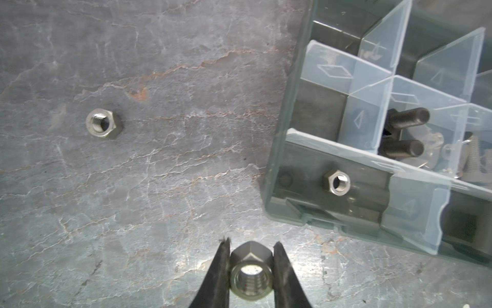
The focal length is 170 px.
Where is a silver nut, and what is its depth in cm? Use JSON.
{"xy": [335, 179], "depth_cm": 18.6}
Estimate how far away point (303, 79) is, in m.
0.18
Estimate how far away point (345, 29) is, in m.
0.19
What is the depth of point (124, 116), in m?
0.17
